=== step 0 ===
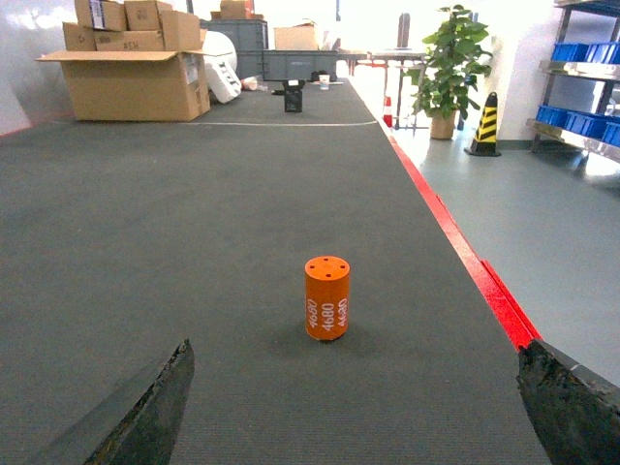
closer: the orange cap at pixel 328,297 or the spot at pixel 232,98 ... The orange cap at pixel 328,297.
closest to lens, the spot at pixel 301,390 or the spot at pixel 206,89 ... The spot at pixel 301,390.
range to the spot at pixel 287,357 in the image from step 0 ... 38 cm.
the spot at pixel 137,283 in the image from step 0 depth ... 51 cm.
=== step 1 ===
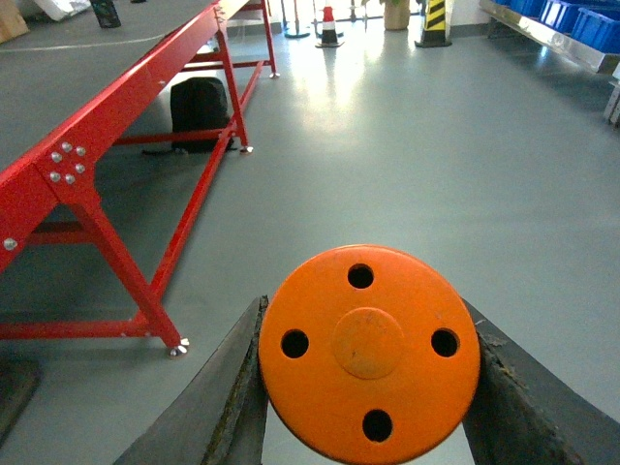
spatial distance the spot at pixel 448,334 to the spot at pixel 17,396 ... 154 cm.
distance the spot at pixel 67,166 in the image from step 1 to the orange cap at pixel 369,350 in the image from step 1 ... 89 cm.
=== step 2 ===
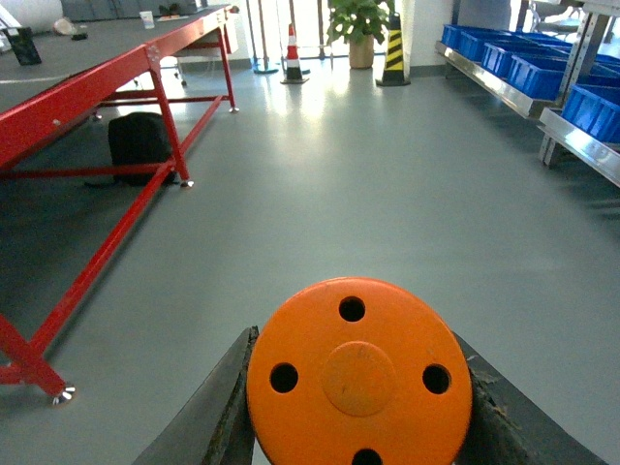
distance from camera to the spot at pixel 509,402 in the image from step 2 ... 7 cm.
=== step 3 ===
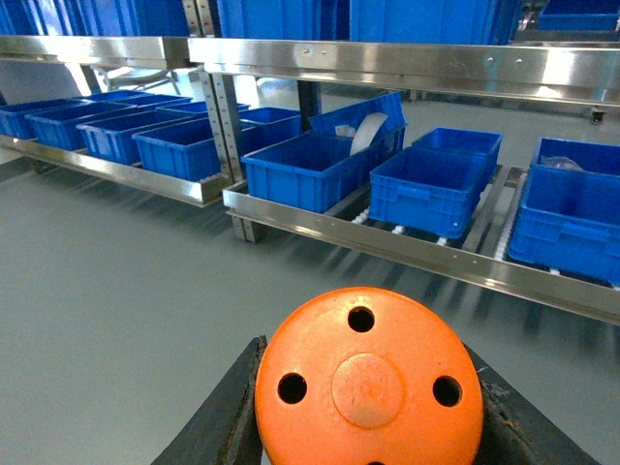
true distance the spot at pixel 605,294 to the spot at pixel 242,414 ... 120 cm.
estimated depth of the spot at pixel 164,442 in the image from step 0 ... 8 cm.
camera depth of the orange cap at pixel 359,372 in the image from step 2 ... 7 cm.
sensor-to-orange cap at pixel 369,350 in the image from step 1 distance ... 7 cm.
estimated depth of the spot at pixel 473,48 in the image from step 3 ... 84 cm.
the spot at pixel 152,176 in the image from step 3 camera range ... 176 cm.
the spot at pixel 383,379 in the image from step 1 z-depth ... 7 cm.
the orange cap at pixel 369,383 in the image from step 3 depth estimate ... 7 cm.
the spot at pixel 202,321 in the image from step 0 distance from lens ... 43 cm.
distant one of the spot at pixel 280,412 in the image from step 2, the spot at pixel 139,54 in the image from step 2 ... The spot at pixel 139,54 in the image from step 2.
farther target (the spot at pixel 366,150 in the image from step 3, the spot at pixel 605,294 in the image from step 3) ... The spot at pixel 366,150 in the image from step 3.
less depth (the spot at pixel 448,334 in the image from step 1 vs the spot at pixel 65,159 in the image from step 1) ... The spot at pixel 448,334 in the image from step 1.
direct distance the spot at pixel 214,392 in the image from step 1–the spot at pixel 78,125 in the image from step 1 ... 94 cm.
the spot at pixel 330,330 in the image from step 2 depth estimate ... 8 cm.
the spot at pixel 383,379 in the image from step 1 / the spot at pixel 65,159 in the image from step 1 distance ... 90 cm.
